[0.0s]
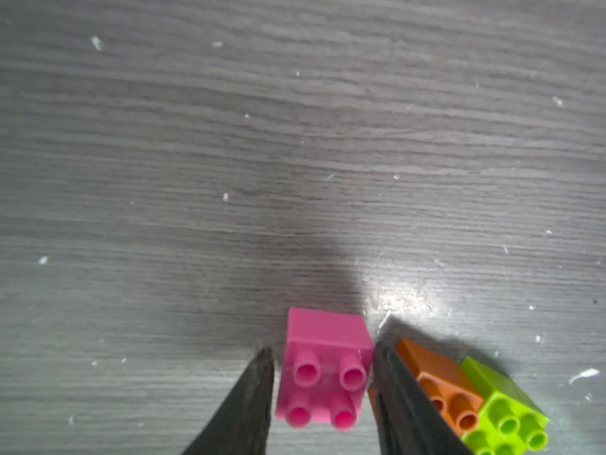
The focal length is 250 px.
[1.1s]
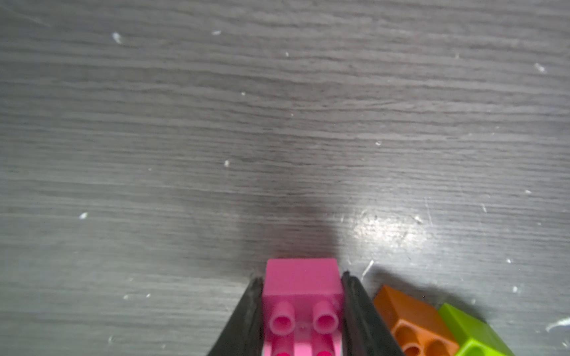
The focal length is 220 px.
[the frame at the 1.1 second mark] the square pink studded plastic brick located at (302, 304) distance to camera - 9 cm.
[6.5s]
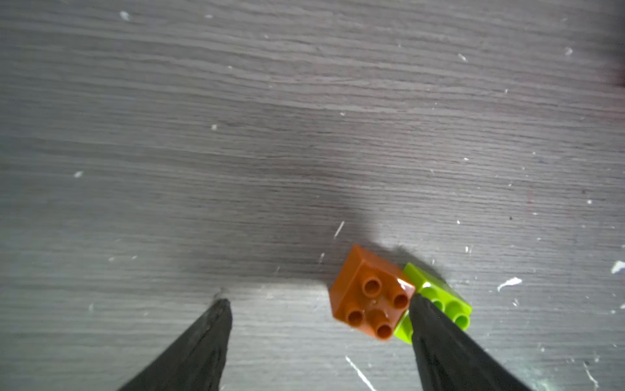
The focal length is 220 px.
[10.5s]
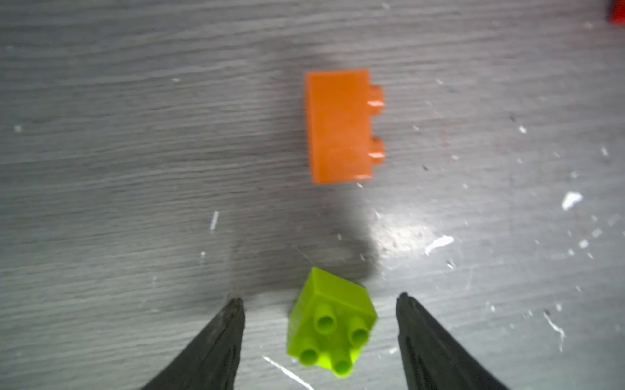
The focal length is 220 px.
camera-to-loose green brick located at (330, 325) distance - 8 cm.
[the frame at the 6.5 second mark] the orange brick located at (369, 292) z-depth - 10 cm.
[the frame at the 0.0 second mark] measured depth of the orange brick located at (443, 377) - 10 cm.
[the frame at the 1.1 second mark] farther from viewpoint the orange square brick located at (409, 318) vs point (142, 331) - Point (142, 331).
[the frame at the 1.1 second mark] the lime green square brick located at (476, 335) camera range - 10 cm.
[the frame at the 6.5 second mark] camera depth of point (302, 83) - 11 cm.
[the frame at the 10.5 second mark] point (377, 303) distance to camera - 11 cm.
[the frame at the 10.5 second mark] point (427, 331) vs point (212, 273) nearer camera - Point (427, 331).
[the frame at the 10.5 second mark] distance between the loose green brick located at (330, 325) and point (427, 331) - 3 cm.
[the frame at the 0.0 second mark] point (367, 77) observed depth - 9 cm.
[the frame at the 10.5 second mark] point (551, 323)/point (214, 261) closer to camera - Point (214, 261).
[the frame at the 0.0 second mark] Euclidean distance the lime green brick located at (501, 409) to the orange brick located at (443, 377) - 3 cm.
